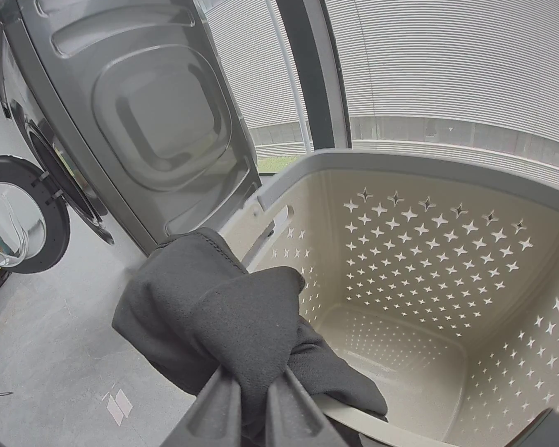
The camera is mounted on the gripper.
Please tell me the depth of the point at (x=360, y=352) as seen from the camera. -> ~0.381 m
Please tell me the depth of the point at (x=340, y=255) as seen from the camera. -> ~0.377 m
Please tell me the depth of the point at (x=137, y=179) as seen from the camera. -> ~0.313 m
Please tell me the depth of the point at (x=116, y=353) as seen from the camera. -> ~0.469 m
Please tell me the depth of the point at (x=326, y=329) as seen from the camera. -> ~0.435 m
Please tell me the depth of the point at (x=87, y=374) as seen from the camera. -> ~0.414 m
